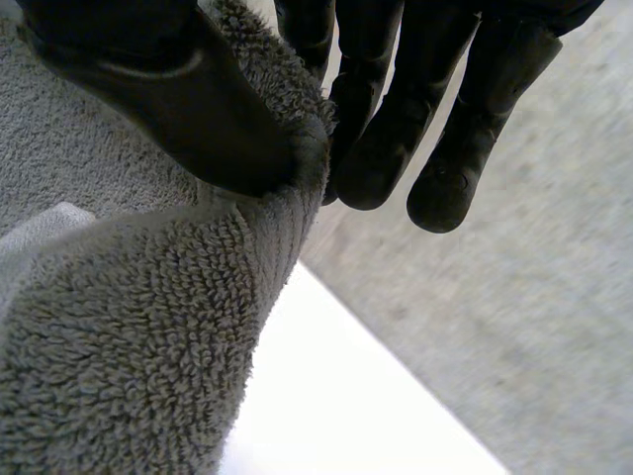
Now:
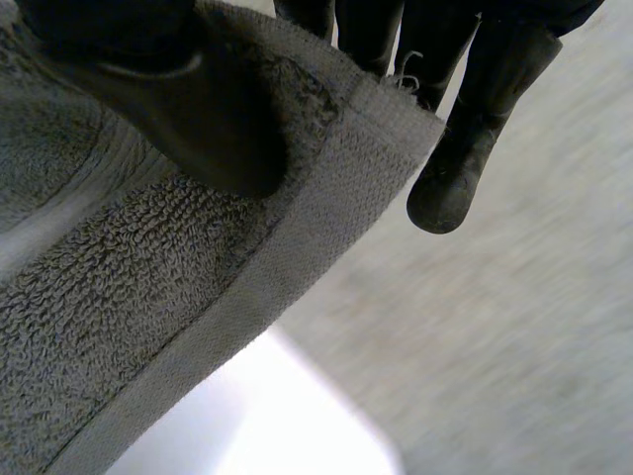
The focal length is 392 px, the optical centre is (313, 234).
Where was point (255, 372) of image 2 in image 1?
[424, 444]
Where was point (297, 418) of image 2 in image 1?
out of view
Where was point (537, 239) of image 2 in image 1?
out of view
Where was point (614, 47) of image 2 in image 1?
out of view
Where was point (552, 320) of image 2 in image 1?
out of view
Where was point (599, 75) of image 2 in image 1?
out of view
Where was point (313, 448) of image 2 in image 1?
out of view
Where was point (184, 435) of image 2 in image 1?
out of view
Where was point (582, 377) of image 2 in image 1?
out of view
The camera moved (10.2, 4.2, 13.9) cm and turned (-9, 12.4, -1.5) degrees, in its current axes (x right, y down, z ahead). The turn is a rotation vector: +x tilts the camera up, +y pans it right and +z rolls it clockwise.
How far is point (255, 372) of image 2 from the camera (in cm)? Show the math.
In image 1: (424, 444)
Lens distortion: small
Corrected for the turn = (424, 444) rotated by (9, -12.4, 1.5) degrees = (328, 366)
Parallax in x = 328 - 255 = 73 px
Pixels from centre = 328 - 313 = 15 px
Depth = (focal length * move right - pixels from centre * move ahead) / parallax = (392 * 10.2 - 15 * 13.9) / 73 = (3998.4 - 208.5) / 73 = 3789.9 / 73 = 51.9 cm
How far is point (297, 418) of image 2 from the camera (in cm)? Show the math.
In image 1: out of view, so can't triangulate
Estimated depth ≈ 49.7 cm
